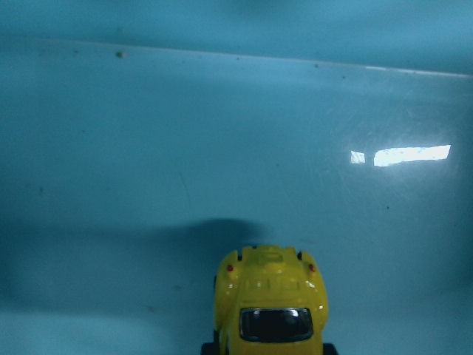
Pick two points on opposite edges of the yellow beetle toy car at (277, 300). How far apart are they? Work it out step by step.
Real size ≈ 4.2 cm
Edge pixels: (214, 300), (327, 300)
Size in the image = 327 - 214 = 113 px
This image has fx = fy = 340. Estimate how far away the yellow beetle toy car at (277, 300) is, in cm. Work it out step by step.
Distance = focal length · real size / size in the image = 340 · 4.2 / 113 = 12.6 cm
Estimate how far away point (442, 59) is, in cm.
15.6
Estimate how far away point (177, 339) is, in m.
0.182
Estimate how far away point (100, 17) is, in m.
0.144
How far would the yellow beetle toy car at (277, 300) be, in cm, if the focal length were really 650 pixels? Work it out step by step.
Distance = focal length · real size / size in the image = 650 · 4.2 / 113 = 24.2 cm
